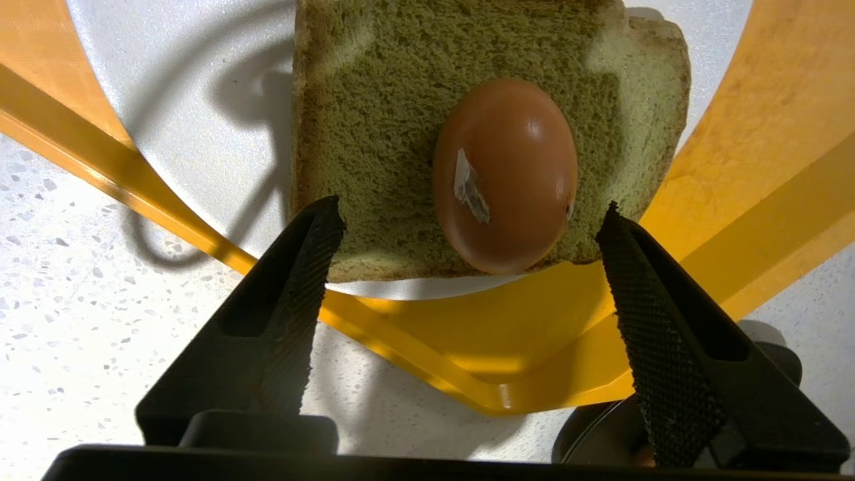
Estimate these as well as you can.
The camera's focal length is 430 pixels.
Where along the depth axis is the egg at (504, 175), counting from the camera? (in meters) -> 0.107
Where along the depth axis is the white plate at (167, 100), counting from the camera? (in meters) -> 0.121
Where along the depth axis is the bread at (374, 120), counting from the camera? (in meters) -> 0.128
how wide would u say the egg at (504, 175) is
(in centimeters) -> 3.8
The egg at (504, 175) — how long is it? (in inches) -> 2.1
